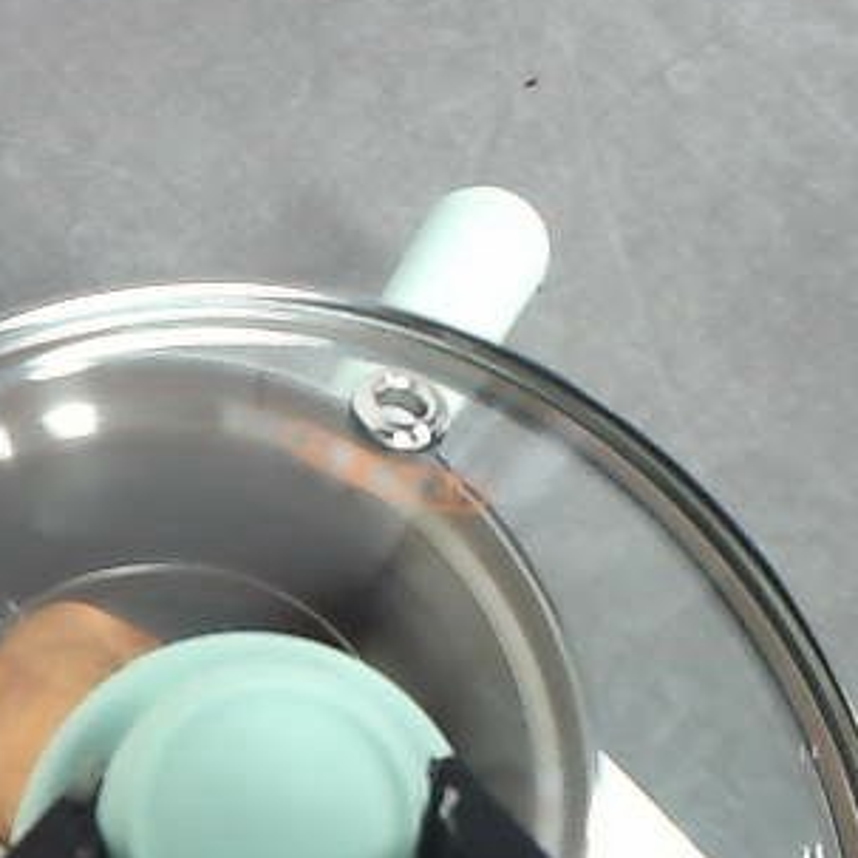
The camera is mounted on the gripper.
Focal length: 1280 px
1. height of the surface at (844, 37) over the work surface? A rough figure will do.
0mm
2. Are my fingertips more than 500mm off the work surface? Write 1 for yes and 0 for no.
0
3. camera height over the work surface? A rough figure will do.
364mm
